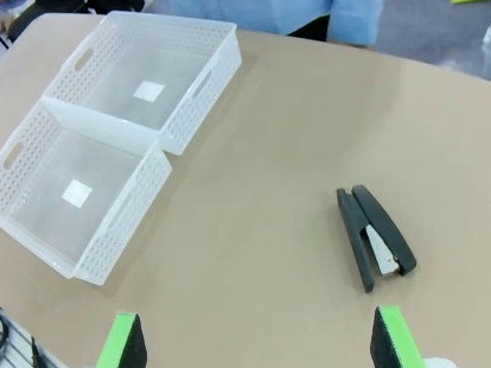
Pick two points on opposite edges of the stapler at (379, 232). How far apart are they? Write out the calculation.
True span ≈ 5.4 cm
Edges: (349, 242), (396, 227)
Span in the image = √((396 - 349)² + (242 - 227)²) = 49 px
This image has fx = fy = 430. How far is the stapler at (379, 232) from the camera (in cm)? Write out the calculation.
Depth = focal length × true span / span in the image = 430 × 5.4 / 49 = 47.4 cm
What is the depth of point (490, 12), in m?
1.731
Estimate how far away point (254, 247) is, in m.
0.518
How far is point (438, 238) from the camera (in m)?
0.460
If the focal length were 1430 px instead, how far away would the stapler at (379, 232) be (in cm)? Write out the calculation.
Depth = focal length × true span / span in the image = 1430 × 5.4 / 49 = 157.6 cm
